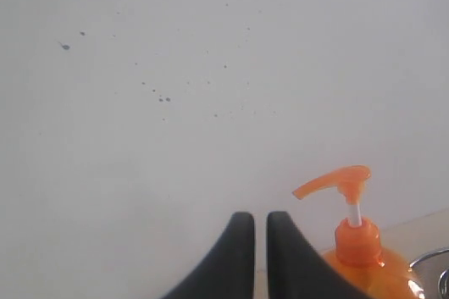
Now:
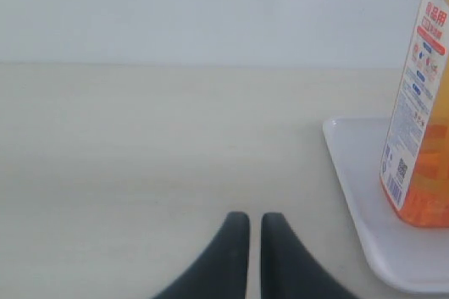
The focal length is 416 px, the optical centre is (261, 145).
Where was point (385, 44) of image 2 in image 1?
hidden
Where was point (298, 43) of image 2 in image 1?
hidden
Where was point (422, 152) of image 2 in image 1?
out of view
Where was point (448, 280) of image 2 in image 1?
out of view
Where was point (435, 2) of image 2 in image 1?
out of view
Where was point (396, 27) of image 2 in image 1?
[303, 224]
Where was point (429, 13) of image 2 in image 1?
out of view
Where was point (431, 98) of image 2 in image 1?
out of view
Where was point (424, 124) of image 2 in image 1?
out of view
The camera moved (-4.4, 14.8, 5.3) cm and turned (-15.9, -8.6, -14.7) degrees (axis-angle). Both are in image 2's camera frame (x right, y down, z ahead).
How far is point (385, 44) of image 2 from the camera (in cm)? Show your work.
In image 1: hidden, so can't triangulate
Depth by eye ≈ 65.9 cm
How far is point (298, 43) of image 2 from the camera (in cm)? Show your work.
In image 1: hidden, so can't triangulate
Depth by eye ≈ 64.8 cm
